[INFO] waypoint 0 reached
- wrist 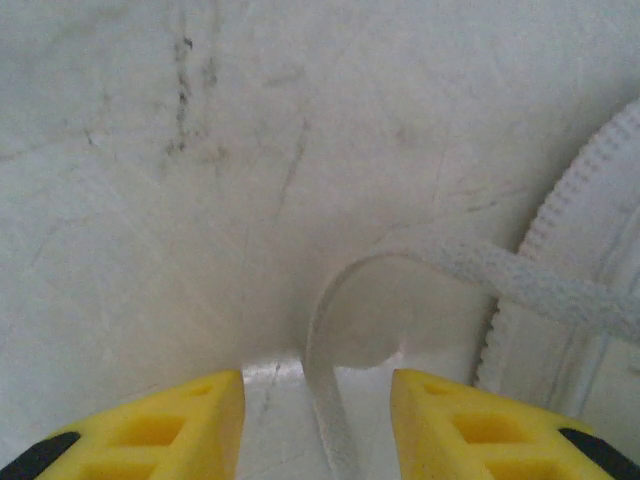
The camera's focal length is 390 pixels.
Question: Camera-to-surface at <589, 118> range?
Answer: I'd estimate 9 cm.

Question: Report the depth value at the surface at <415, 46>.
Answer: It's roughly 8 cm from the lens.

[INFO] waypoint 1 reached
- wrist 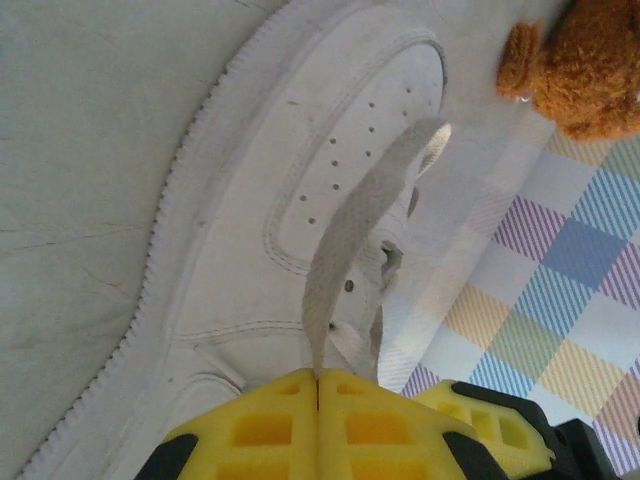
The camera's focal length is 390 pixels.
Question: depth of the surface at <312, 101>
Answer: About 12 cm from the camera.

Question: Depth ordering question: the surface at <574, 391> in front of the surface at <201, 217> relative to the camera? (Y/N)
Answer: N.

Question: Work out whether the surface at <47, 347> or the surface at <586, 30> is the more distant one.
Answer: The surface at <586, 30> is the farther one.

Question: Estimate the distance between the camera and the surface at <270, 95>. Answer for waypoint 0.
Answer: Estimated at 8 cm.

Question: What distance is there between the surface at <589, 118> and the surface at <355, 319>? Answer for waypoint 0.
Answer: Close to 7 cm.

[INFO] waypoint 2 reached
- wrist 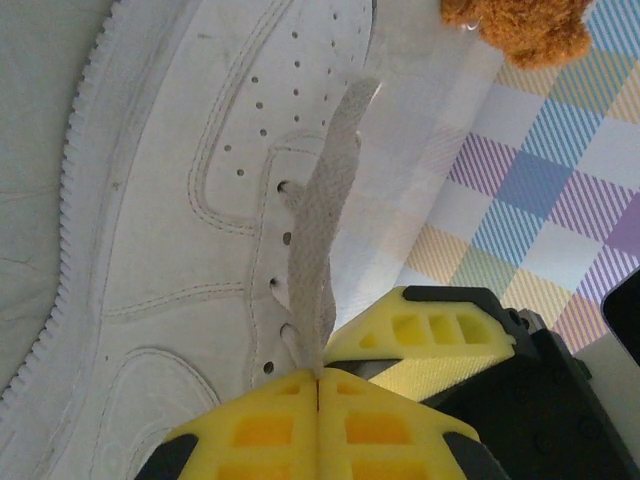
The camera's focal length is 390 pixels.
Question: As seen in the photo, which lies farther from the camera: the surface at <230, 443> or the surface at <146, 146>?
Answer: The more distant is the surface at <146, 146>.

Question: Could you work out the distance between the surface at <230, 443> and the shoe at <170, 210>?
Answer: About 7 cm, straight-line.

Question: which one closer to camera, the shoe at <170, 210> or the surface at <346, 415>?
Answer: Pretty sure it's the surface at <346, 415>.

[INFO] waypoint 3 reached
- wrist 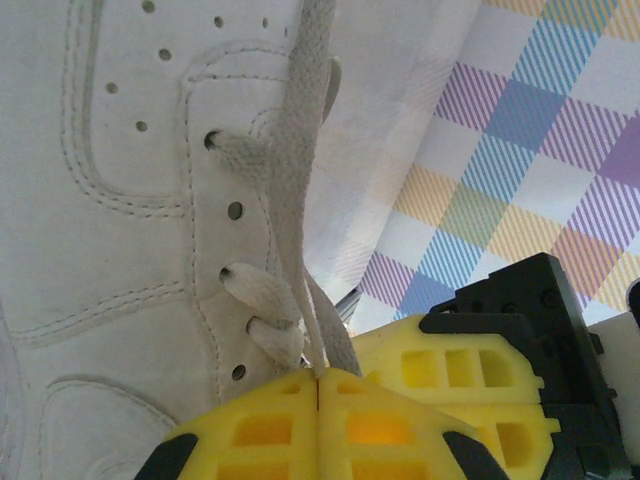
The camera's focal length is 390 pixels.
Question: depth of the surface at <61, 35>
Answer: I'd say 6 cm.

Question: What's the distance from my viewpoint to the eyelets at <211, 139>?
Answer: About 7 cm from the camera.

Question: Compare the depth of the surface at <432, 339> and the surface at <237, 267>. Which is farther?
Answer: Farther: the surface at <432, 339>

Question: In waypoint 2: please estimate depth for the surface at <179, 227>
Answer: Roughly 11 cm.

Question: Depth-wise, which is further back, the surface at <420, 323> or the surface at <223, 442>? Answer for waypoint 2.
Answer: The surface at <420, 323> is the farther one.

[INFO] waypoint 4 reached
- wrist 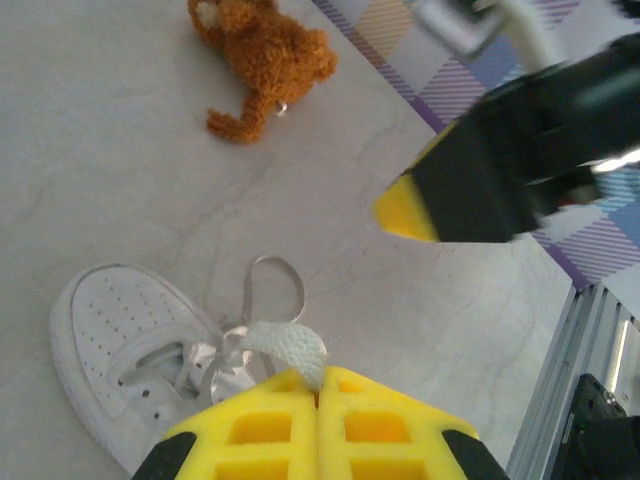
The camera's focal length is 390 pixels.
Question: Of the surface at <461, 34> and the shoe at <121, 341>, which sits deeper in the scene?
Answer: the shoe at <121, 341>

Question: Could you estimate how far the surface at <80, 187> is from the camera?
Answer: Somewhere near 32 cm.

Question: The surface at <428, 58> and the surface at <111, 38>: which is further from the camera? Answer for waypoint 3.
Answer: the surface at <428, 58>

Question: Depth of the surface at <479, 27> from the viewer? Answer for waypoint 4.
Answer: It's 18 cm away.

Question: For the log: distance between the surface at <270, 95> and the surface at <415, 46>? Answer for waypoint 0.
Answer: Approximately 3 cm.

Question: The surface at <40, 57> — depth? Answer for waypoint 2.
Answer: Looks like 10 cm.

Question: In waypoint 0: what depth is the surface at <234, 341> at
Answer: Around 9 cm.

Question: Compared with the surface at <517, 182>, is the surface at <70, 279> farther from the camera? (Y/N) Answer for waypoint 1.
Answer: N.

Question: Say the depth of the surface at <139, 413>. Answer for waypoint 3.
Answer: The camera is 9 cm from the surface at <139, 413>.

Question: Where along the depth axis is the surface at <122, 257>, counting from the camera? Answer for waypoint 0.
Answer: Its depth is about 8 cm.

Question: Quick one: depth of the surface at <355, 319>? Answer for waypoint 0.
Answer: 10 cm or so.

